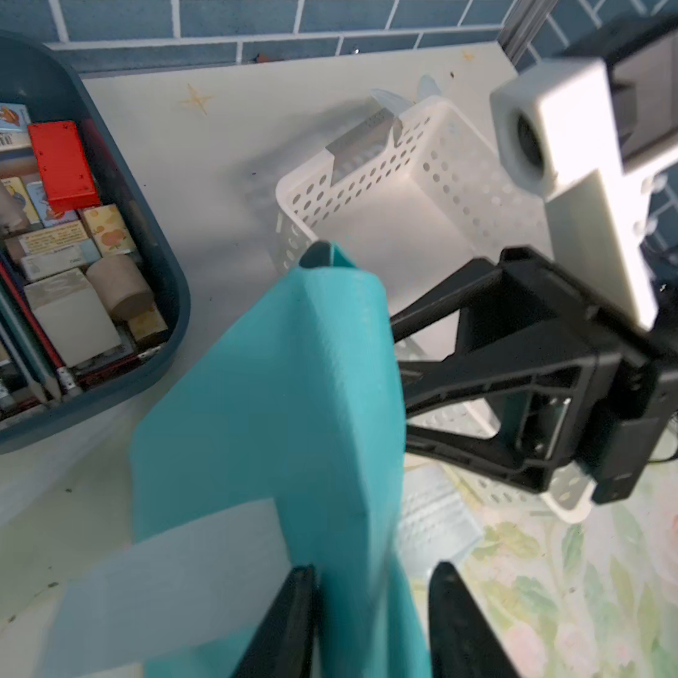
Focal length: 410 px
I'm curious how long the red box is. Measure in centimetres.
About 6.4 centimetres.
